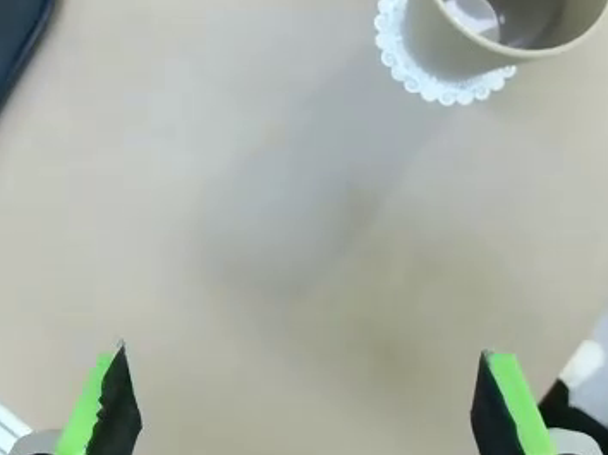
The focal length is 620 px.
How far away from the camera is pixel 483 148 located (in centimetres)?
38.9

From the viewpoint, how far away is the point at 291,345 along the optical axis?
1.343 ft

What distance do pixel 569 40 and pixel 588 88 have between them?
0.166 metres

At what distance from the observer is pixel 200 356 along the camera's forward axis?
16.25 inches

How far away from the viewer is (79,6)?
389mm

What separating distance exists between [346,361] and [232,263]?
0.326 feet

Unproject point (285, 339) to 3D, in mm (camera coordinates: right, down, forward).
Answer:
(-12, 74, 409)

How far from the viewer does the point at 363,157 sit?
0.393 m

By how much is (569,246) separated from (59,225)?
13.68 inches

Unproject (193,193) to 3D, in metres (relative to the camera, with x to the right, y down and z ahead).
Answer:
(-0.072, -0.022, 0.400)

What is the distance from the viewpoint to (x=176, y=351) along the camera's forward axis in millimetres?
413

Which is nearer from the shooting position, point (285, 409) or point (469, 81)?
point (469, 81)

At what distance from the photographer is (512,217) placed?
1.291 feet

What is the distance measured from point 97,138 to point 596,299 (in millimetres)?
359

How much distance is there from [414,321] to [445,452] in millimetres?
101

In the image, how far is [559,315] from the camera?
40.0 centimetres

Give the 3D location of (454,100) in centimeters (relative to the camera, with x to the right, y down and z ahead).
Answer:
(9.7, -8.1, 38.6)

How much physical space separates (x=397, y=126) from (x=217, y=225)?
13.3cm

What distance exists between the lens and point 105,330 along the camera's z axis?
1.358 feet
